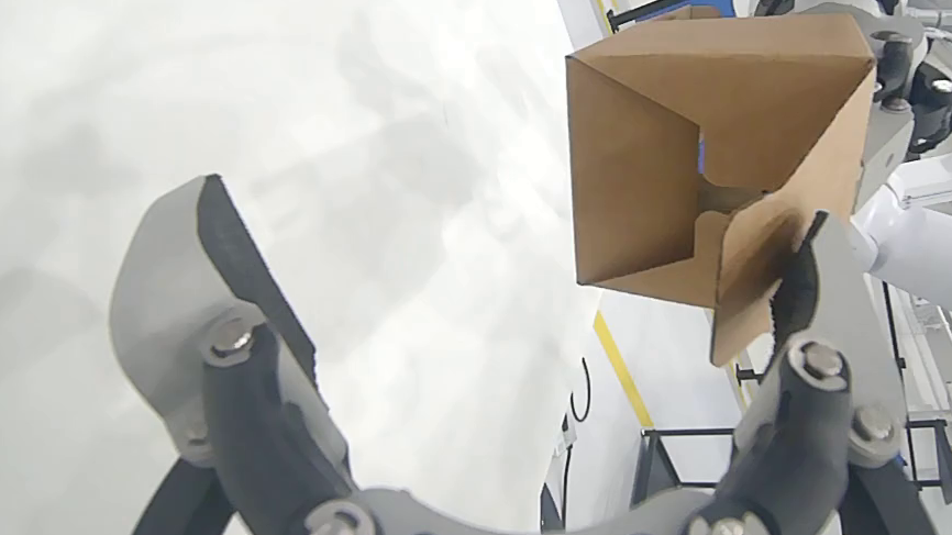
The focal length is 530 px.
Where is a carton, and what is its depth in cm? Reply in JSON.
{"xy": [659, 175], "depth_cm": 16.2}
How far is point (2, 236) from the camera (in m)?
0.160
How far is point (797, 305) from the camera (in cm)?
10.5
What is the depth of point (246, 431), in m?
0.065
